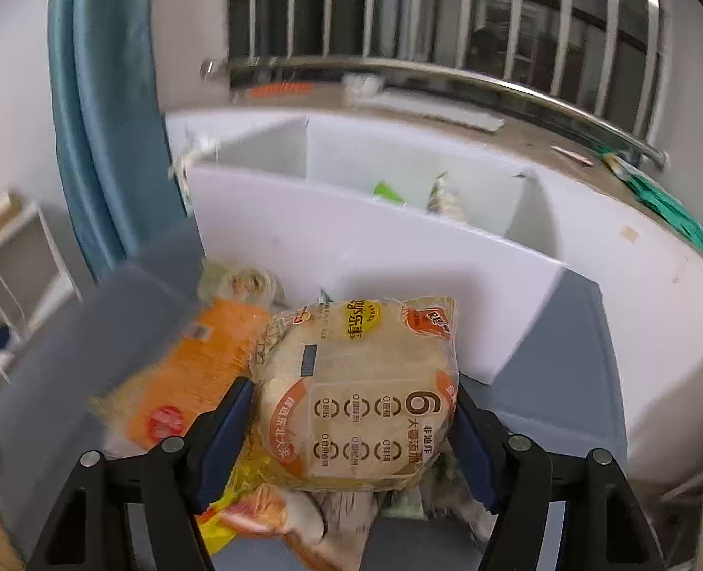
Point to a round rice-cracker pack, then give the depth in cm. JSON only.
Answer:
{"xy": [355, 391], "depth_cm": 8.8}

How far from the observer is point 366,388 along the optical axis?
0.287 feet

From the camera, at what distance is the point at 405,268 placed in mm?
189

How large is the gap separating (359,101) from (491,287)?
476 mm

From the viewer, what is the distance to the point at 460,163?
0.314 m

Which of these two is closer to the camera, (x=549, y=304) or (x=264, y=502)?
(x=264, y=502)

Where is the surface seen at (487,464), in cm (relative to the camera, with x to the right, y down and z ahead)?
(3.5, 4.4, 6.3)

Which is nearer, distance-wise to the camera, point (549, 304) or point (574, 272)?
point (549, 304)

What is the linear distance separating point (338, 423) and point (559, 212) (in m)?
0.400

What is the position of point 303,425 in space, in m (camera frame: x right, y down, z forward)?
(-0.014, 0.042, 0.085)

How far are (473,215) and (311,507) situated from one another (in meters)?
0.334

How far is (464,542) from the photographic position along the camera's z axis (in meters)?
0.128

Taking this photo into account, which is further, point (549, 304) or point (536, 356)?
point (549, 304)

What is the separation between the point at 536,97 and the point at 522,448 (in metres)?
0.811

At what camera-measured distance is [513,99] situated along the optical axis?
67.6 centimetres

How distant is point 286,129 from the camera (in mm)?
336

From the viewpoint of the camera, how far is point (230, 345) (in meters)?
0.185

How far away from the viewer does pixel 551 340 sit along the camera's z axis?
0.253 m
